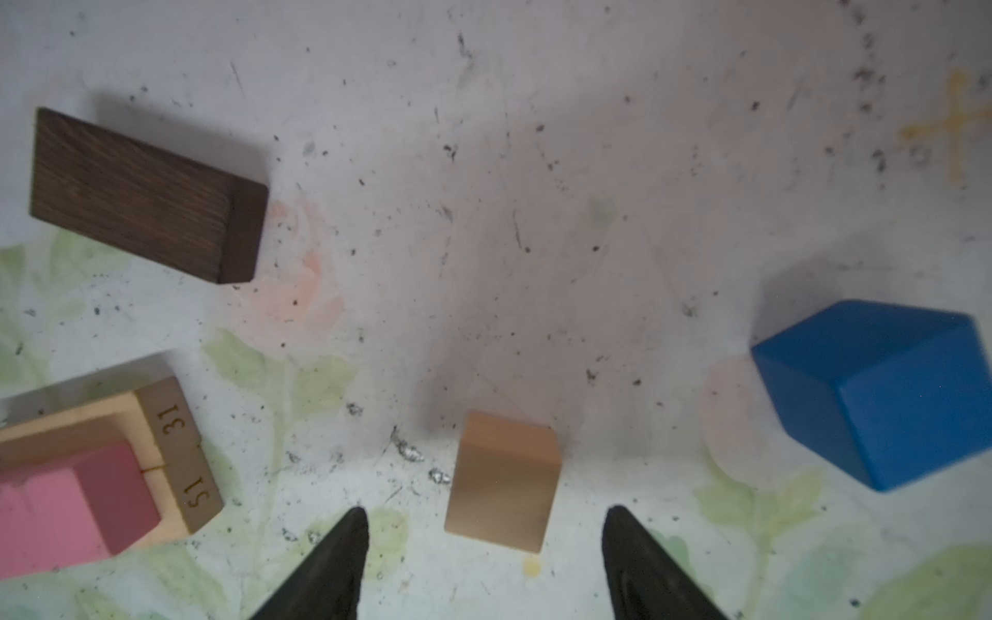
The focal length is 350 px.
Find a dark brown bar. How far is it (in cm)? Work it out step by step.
Pixel: (119, 190)
Opposite edges: (125, 251), (160, 149)
Apparent size = √((160 − 125)² + (251 − 149)²) = 108 px
Physical size ≈ 2.9 cm
Depth = focal length × physical size ÷ apparent size = 350 × 2.9 ÷ 108 = 9.4 cm
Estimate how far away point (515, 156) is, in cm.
10.2
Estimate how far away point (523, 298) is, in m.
0.11
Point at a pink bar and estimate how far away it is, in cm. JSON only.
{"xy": [77, 505], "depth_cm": 9.9}
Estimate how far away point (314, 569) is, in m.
0.07
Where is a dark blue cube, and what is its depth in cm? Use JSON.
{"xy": [876, 375], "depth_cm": 7.7}
